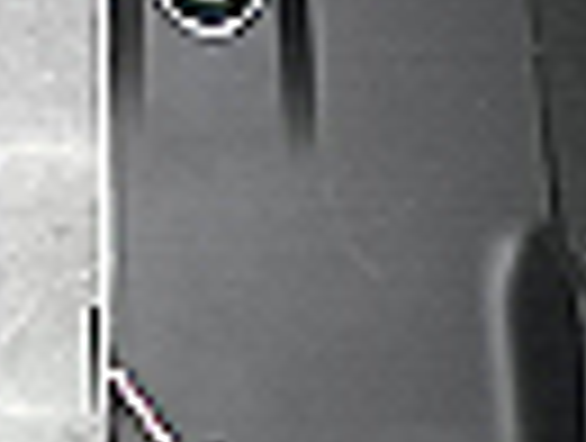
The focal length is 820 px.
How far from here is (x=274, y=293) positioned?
1.358 feet

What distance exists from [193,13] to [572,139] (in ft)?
0.737

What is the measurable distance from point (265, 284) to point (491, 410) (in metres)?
0.128

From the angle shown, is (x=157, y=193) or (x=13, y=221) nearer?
(x=157, y=193)

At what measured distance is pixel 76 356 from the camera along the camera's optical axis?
2.377 ft

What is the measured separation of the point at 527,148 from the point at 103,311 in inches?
9.05

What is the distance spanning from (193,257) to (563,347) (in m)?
0.186

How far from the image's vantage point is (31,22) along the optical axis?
0.744 m

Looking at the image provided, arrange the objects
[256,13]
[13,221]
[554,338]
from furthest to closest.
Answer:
[13,221] → [256,13] → [554,338]

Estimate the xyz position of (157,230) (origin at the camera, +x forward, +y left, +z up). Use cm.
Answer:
(42.1, 6.4, -0.5)

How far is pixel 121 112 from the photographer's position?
1.408 ft

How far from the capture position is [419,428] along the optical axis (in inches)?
15.49

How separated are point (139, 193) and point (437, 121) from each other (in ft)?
0.510

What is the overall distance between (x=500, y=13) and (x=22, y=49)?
44.9 centimetres

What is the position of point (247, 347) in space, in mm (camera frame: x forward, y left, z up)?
(409, 21, -62)

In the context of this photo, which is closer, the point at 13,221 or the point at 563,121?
the point at 563,121

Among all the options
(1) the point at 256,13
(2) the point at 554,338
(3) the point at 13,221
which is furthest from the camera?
(3) the point at 13,221

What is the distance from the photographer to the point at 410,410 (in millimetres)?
396

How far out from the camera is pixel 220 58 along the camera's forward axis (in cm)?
43.4

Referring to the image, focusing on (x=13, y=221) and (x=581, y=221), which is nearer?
(x=581, y=221)

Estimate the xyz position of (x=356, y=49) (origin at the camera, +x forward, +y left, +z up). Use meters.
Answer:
(0.439, -0.035, 0.091)

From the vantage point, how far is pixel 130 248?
42.0 centimetres

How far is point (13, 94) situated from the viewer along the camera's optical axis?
740 mm
